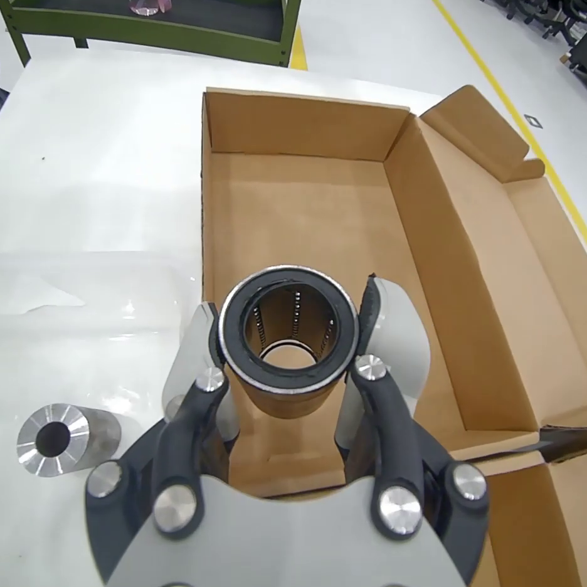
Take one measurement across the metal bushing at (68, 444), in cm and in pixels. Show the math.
True size ≈ 3.5 cm
Edge pixels: (68, 404), (68, 472)
Size in the image = 472 - 404 = 68 px
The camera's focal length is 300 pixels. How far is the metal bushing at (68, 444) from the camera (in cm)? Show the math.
Distance = focal length * true size / size in the image = 300 * 3.5 / 68 = 15.4 cm
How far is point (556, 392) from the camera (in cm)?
21.5
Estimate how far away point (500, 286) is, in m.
0.235
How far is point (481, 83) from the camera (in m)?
1.644
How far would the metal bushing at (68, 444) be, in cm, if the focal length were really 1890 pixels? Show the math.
Distance = focal length * true size / size in the image = 1890 * 3.5 / 68 = 97.3 cm
